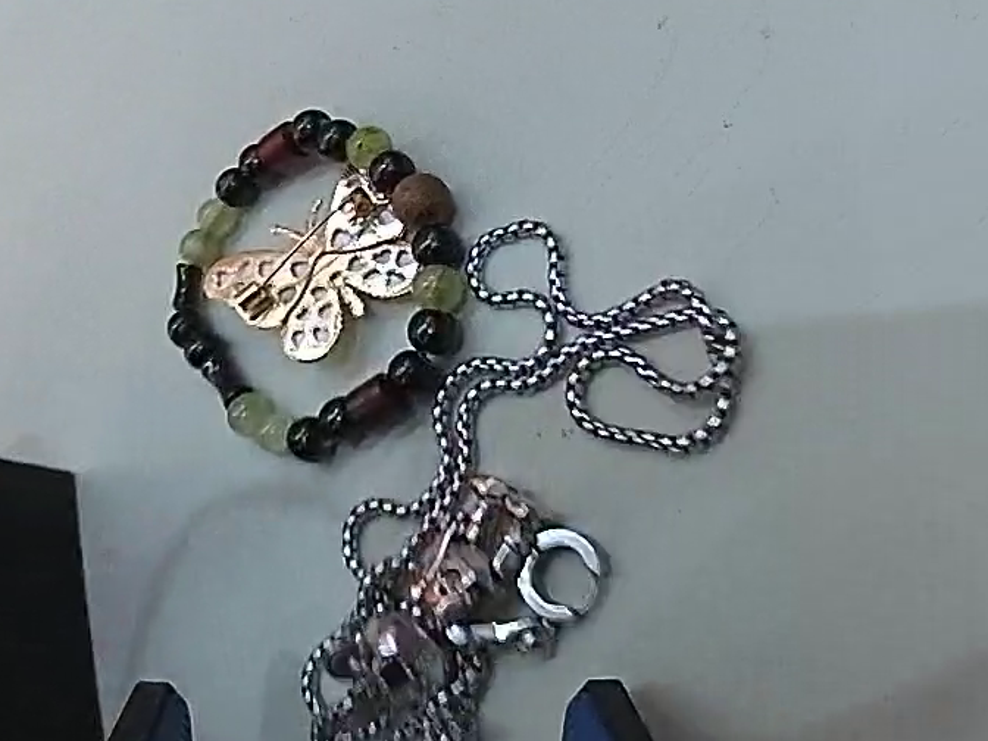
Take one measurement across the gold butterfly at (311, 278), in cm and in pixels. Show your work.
Real span ~ 3.2 cm
Edges: (250, 323), (397, 218)
Span in the image = sqrt((397 - 250)**2 + (323 - 218)**2) = 181 px
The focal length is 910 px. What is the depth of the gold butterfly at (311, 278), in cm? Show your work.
Depth = focal length * real span / span in the image = 910 * 3.2 / 181 = 16.1 cm
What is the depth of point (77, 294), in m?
0.202
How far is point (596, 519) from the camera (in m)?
0.124
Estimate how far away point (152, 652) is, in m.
0.172
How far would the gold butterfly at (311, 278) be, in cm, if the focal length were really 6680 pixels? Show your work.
Depth = focal length * real span / span in the image = 6680 * 3.2 / 181 = 118.1 cm
